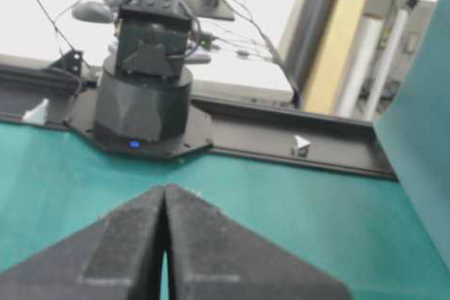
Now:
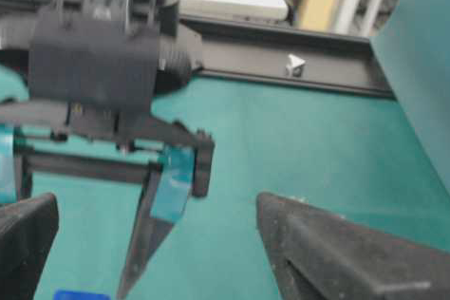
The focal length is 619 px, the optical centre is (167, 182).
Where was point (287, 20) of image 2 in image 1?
[292, 103]
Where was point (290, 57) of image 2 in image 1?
[295, 138]
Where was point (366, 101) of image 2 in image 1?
[369, 181]
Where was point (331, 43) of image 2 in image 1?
[335, 125]
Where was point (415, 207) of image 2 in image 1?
[417, 285]
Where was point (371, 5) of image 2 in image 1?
[374, 90]
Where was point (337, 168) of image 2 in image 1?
[341, 245]
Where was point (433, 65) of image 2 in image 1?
[433, 149]
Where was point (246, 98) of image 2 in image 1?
[253, 175]
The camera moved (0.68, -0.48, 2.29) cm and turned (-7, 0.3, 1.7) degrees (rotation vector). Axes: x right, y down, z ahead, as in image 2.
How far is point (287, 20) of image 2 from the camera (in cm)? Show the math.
Match in image 1: (292, 103)
Lens distortion: small
Without the rotation = (292, 103) rotated by (7, -0.3, -1.7) degrees = (288, 21)
Parallax in x = 288 − 287 = 1 px, too small to triangulate
Depth by eye ≈ 101.5 cm
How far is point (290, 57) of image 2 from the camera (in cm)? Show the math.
Match in image 1: (295, 138)
Lens distortion: small
Without the rotation = (295, 138) rotated by (7, -0.3, -1.7) degrees = (291, 57)
Parallax in x = 291 − 290 = 1 px, too small to triangulate
Depth by eye ≈ 79.8 cm
